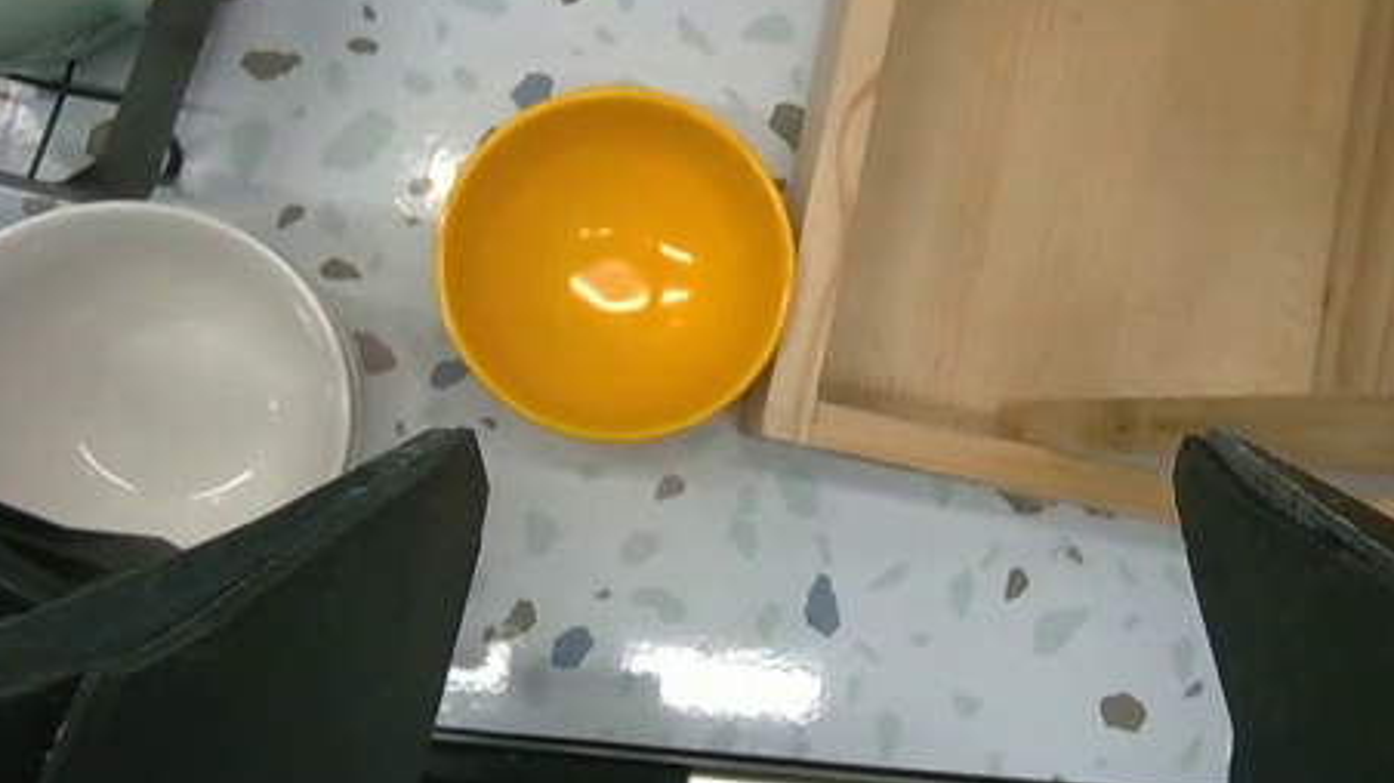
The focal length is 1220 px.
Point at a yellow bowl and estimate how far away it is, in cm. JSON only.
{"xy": [615, 260], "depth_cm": 41.2}
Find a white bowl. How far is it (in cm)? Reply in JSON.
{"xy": [121, 368], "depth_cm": 38.9}
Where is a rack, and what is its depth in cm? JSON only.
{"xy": [32, 140], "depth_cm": 40.0}
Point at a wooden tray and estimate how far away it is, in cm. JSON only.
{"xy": [1130, 140], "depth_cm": 47.7}
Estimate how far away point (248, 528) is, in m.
0.106
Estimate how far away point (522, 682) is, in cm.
41.5
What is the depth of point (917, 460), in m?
0.398
